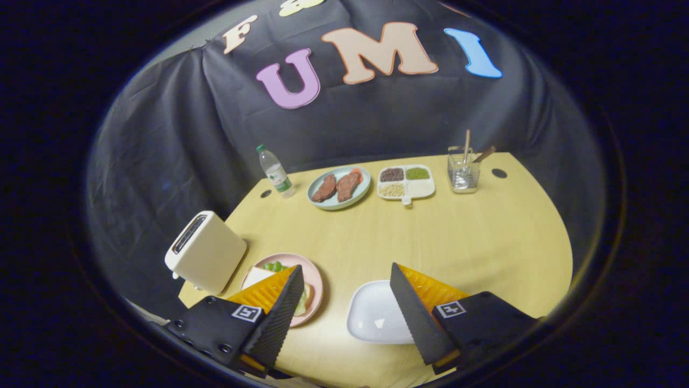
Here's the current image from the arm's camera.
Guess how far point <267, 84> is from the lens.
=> Roughly 54.9 cm from the viewpoint.
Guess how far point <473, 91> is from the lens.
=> Roughly 38.5 cm from the viewpoint.
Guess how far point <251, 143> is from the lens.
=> Roughly 78.9 cm from the viewpoint.
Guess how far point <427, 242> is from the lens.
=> Roughly 33.1 cm from the viewpoint.
